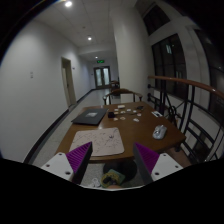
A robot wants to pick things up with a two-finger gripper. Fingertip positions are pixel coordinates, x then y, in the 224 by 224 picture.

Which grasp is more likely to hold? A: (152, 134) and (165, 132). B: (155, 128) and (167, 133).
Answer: B

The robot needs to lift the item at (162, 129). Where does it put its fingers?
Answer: [[153, 131], [166, 135]]

